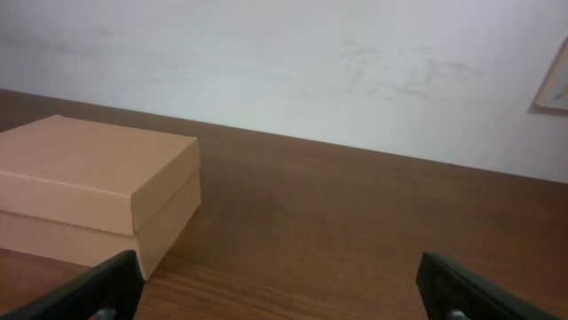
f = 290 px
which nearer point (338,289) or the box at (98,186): box at (98,186)
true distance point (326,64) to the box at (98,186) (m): 0.457
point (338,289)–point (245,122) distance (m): 0.439
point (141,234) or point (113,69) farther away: point (113,69)
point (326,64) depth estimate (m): 0.567
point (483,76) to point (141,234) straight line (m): 0.602
